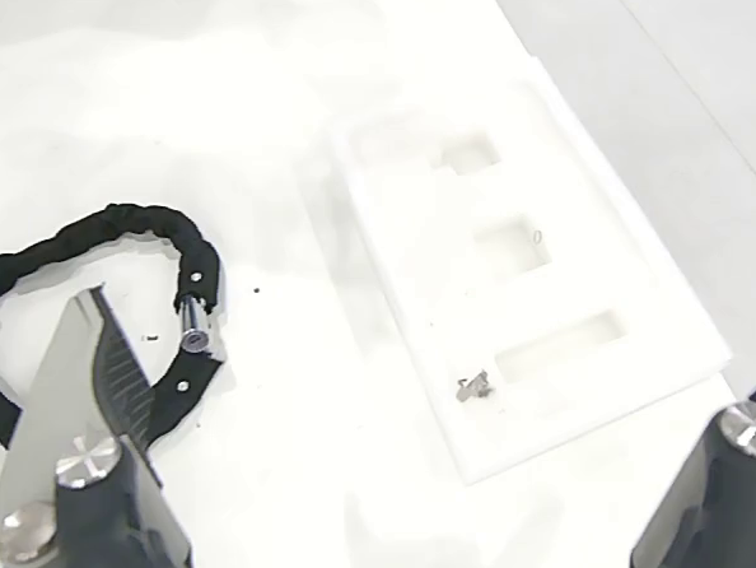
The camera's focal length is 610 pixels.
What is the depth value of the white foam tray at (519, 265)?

Relative to the camera, the white foam tray at (519, 265) sits at a depth of 458 mm.

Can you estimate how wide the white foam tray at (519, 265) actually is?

The estimated width of the white foam tray at (519, 265) is 204 mm.

